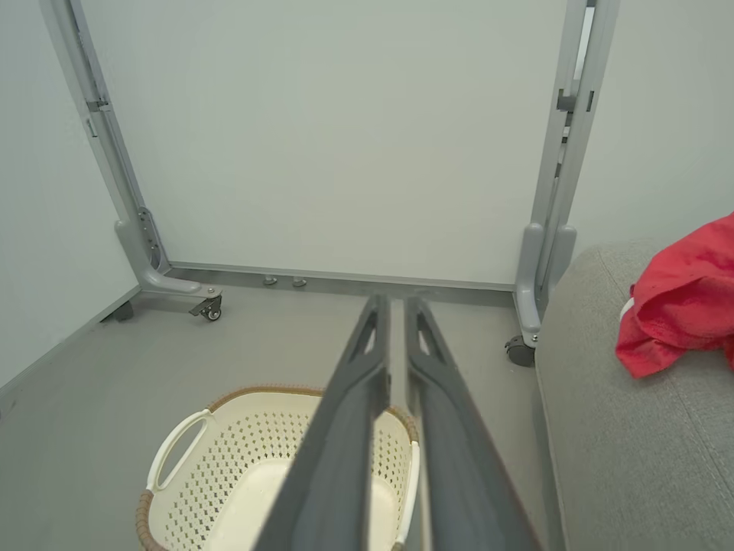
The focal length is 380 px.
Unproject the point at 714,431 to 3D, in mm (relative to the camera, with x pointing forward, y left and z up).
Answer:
(245, -243, -110)

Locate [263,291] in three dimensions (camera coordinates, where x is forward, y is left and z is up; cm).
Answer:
(104.9, 28.5, -4.6)

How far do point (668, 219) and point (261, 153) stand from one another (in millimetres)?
867

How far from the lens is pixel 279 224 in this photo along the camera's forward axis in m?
0.92

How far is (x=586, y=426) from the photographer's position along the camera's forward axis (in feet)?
1.19

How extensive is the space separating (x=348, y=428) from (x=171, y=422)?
753mm

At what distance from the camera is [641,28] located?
1.926 ft

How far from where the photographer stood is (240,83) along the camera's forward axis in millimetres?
775

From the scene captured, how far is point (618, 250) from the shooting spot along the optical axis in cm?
47.0

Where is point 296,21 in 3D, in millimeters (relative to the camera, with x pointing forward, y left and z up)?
(696, 132, 476)

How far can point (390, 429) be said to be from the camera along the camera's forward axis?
0.49m

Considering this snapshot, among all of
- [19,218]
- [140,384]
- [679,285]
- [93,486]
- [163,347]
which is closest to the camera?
[679,285]

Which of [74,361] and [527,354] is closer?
[527,354]

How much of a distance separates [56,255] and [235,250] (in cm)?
36.5

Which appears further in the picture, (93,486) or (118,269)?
(118,269)

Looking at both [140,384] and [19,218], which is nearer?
[19,218]

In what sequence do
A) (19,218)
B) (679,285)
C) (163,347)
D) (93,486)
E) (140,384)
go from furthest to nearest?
(163,347), (140,384), (19,218), (93,486), (679,285)

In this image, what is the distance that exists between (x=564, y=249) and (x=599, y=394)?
20.03 inches

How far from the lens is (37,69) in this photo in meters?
0.67

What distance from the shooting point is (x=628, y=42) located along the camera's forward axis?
0.60 meters

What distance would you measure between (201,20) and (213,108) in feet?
0.53

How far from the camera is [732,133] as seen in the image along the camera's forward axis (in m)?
0.63

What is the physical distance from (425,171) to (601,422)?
22.88 inches
